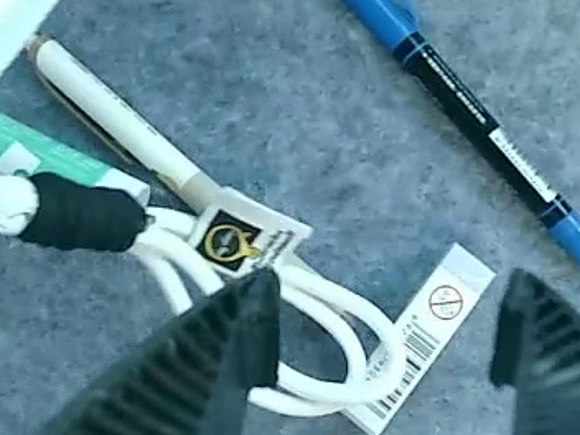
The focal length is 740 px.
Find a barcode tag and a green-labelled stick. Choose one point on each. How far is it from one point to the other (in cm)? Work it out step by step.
Barcode tag: pixel (427, 323), depth ≈ 21.9 cm
Green-labelled stick: pixel (7, 137), depth ≈ 22.4 cm
Offset across the image ≈ 13.7 cm
Depth offset = 22.4 - 21.9 = 0.5 cm
Distance = √(offset across the image² + depth offset²) = √(13.7² + 0.5²) = 13.7 cm
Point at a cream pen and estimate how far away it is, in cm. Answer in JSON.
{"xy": [114, 121], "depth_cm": 23.4}
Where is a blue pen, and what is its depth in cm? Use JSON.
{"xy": [468, 109], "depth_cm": 23.8}
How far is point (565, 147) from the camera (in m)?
0.247
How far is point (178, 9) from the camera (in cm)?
25.0
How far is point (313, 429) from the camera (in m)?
0.230
